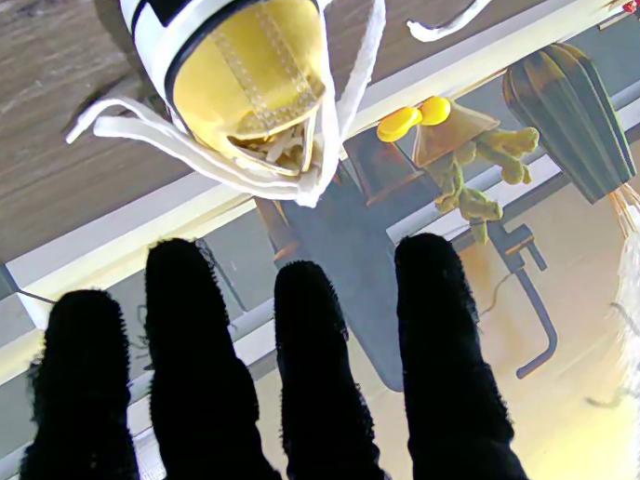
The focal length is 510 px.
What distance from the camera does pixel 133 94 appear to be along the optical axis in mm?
248

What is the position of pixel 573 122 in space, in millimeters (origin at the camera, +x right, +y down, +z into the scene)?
(277, -128, 572)

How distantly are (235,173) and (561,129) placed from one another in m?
0.465

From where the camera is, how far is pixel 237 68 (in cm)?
17.2

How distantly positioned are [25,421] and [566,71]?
2.097 feet

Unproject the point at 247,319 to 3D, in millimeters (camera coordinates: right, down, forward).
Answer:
(-67, 75, 467)

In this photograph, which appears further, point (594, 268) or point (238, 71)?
point (594, 268)

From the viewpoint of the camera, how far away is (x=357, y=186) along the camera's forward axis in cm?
51.2

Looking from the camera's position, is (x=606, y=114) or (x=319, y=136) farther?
(x=606, y=114)

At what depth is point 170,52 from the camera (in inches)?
6.80

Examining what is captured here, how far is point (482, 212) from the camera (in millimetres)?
537

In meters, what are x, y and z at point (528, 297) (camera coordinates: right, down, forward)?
(0.219, 0.061, 0.536)

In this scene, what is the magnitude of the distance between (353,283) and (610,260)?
0.958 feet

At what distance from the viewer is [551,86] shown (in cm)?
57.2

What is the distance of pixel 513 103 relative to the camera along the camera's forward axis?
56.1cm

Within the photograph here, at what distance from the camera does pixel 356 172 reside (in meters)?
0.513

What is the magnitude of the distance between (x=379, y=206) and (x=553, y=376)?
257mm

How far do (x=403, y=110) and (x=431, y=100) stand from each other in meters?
0.031

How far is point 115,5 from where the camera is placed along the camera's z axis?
0.181 m

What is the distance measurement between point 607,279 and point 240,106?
1.692 ft
